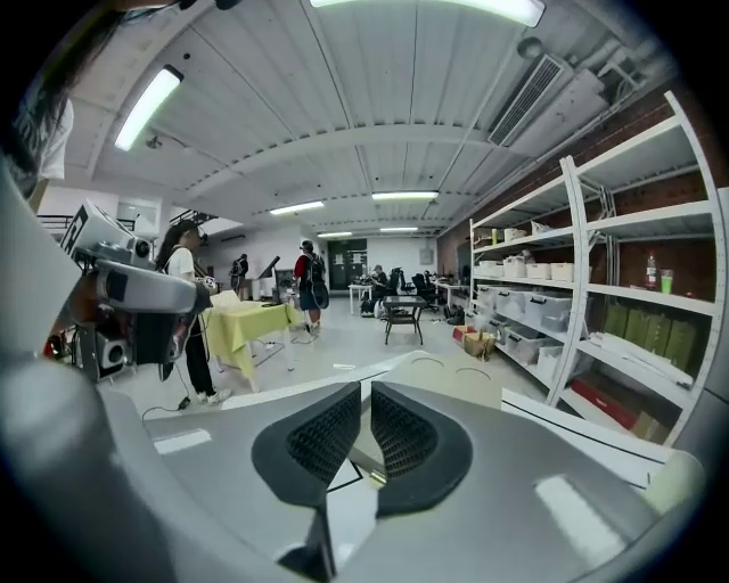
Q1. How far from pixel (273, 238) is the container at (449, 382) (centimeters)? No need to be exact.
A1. about 549 centimeters

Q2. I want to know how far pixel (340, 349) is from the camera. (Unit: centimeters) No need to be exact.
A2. about 243 centimeters

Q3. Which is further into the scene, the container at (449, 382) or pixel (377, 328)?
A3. pixel (377, 328)

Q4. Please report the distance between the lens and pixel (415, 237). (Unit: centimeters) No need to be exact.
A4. about 504 centimeters

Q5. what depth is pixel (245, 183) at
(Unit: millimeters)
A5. about 2448 millimeters

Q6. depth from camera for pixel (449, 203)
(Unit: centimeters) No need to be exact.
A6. about 381 centimeters

